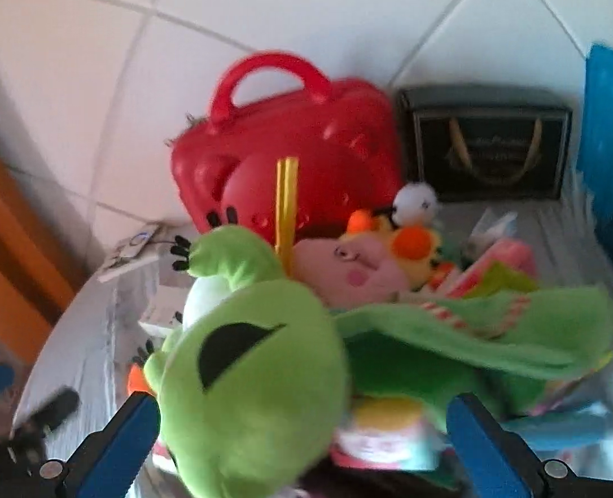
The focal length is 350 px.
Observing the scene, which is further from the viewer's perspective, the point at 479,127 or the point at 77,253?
the point at 77,253

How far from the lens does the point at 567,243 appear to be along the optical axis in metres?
0.42

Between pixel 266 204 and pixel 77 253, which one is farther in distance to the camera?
pixel 77 253

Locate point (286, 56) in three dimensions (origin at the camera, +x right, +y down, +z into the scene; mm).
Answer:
(-25, -254, 408)

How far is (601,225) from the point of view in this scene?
16.03 inches

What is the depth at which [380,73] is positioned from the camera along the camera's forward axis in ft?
1.79

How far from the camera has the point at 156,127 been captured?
602mm

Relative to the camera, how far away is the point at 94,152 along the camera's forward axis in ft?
2.04

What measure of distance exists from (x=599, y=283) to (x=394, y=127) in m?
0.36

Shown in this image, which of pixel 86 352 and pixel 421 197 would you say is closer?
pixel 421 197

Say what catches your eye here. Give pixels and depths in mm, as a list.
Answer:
- yellow-orange plush (412,241): 397 mm
- pink pig plush (356,269): 346 mm

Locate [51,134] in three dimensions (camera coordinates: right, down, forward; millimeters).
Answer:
(-545, -267, 576)

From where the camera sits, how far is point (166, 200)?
0.71 meters

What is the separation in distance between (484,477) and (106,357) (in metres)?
0.59

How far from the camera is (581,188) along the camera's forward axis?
454 mm

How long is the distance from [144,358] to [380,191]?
42.1cm

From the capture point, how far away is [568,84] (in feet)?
1.65

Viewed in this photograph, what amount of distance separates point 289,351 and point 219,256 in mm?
107
